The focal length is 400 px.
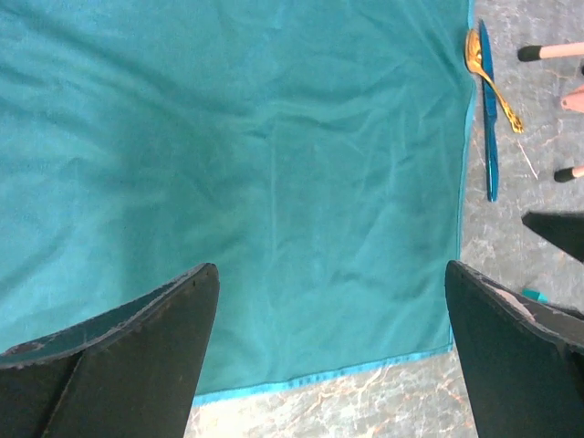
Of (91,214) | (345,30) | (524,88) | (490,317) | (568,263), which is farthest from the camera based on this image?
(568,263)

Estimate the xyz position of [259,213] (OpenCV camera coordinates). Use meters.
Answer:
(-0.026, -0.005, 0.338)

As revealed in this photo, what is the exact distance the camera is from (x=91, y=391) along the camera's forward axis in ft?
0.250

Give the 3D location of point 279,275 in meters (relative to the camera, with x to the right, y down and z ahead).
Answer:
(-0.010, 0.049, 0.350)

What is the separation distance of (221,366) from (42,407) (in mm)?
284

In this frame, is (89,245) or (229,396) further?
(229,396)

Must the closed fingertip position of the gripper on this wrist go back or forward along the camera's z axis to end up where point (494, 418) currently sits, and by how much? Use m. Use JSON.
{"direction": "back", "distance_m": 0.050}

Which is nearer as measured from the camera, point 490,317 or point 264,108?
point 490,317

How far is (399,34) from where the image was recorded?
1.284 ft

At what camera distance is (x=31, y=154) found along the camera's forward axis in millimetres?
269

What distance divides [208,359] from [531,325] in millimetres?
288

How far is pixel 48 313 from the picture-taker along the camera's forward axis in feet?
0.913

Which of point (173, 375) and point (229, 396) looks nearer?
point (173, 375)

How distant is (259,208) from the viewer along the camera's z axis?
338mm

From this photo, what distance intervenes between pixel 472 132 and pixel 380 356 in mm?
279

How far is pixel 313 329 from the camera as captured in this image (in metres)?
0.367

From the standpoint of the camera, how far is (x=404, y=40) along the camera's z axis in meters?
0.395

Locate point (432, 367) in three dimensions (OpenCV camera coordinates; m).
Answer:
(0.164, 0.172, 0.441)

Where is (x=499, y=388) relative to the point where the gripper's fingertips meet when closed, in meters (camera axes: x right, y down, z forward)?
(0.038, 0.024, -0.054)

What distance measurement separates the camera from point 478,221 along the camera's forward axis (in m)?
0.461

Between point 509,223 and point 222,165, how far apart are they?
38.3cm

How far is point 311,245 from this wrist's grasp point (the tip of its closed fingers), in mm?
213

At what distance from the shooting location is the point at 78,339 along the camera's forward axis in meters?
0.084

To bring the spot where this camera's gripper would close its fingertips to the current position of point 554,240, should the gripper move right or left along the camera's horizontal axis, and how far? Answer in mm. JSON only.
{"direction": "right", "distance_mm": 195}

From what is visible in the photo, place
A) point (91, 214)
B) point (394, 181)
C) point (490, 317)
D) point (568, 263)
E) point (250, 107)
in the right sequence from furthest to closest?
point (568, 263)
point (394, 181)
point (250, 107)
point (91, 214)
point (490, 317)

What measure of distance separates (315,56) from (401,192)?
0.521 ft

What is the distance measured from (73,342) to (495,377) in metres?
0.099
